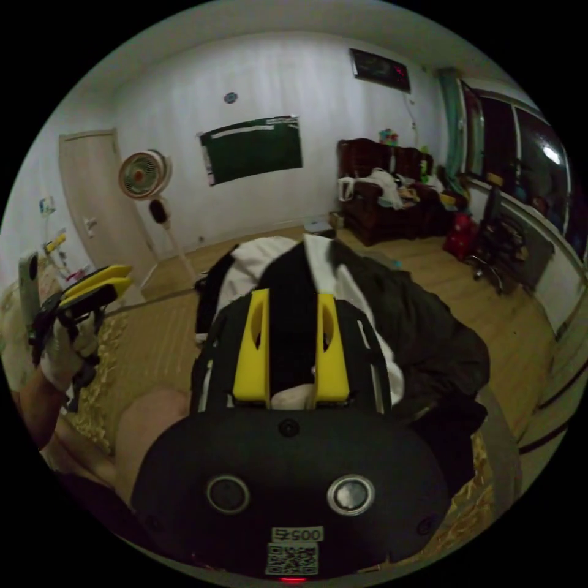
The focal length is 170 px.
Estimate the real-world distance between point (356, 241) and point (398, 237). 0.63 m.
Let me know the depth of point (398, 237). 2.13 m.
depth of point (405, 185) 1.70 m.
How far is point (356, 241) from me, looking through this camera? 2.31 m.
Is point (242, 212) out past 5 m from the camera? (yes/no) No.
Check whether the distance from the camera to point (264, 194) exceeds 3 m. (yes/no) No.
